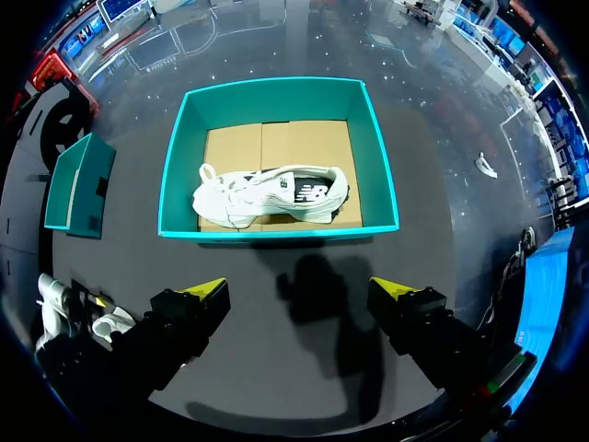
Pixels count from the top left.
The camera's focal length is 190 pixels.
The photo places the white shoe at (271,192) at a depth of 291 millimetres.
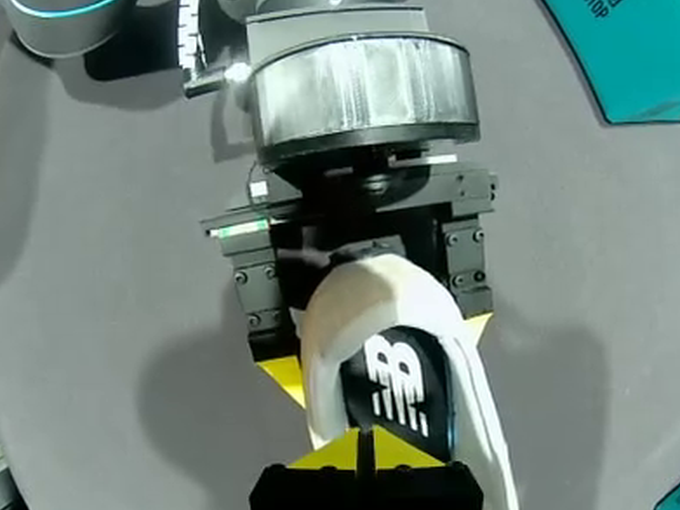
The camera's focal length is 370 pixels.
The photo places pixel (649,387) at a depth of 226 millimetres.
